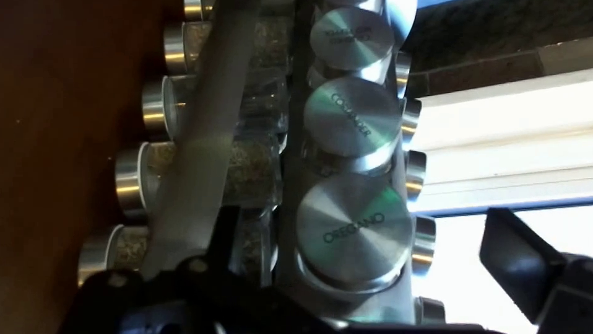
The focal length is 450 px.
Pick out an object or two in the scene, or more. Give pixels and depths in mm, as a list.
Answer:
- bottle (355, 231): 185 mm

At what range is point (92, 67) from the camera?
0.971 feet

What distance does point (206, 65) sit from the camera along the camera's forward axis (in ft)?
0.970

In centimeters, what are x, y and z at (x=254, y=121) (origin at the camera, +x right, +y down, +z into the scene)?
(-2.6, -2.8, 27.5)

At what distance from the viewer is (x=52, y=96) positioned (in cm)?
26.1

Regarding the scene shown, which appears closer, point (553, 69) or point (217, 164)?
point (217, 164)

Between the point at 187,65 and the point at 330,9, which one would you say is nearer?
the point at 330,9

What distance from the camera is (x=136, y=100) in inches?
13.12

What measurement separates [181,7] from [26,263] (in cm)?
27.3

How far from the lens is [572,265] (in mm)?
121

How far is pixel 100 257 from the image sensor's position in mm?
226

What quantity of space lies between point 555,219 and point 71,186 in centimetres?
44.5

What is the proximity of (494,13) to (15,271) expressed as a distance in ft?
1.405

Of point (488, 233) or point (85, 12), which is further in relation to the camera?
point (85, 12)

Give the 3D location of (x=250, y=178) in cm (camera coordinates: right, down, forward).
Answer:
(-2.5, 0.6, 24.7)

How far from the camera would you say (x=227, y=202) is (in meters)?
0.243

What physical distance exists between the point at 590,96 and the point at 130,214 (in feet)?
1.316

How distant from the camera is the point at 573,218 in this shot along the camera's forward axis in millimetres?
464
